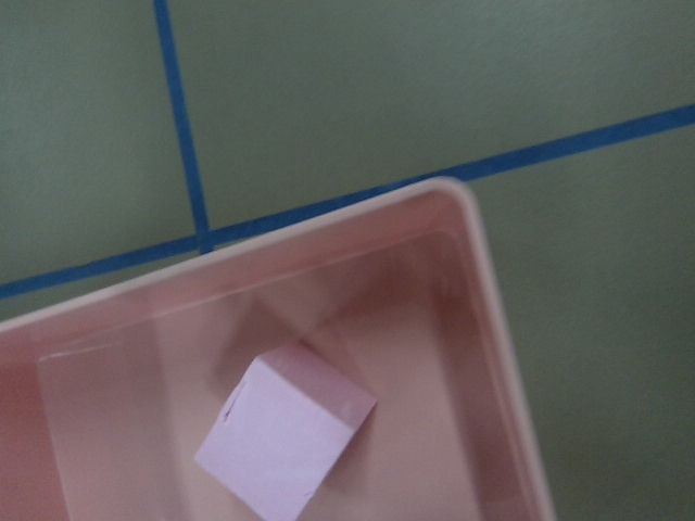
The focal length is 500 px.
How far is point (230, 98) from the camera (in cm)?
32.2
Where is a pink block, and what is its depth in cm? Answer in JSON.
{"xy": [293, 413], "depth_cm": 24.6}
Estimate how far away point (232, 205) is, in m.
0.322
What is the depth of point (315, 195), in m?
0.309
